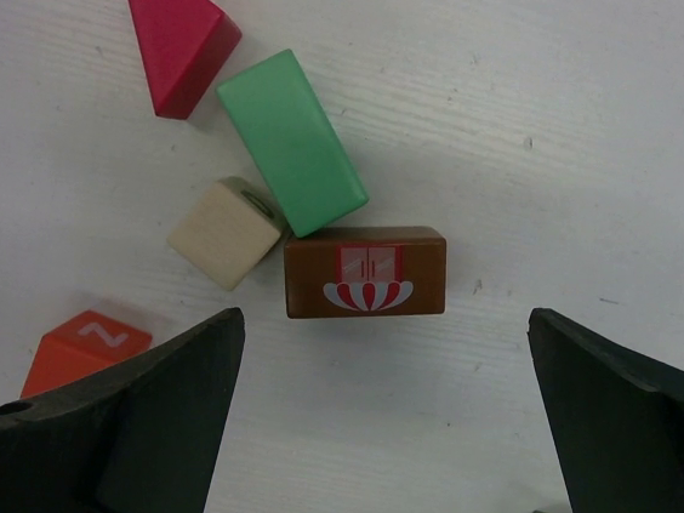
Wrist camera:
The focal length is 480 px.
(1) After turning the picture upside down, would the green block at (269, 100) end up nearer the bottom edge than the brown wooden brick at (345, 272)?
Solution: yes
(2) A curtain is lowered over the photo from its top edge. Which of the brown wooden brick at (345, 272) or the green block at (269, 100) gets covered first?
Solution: the green block
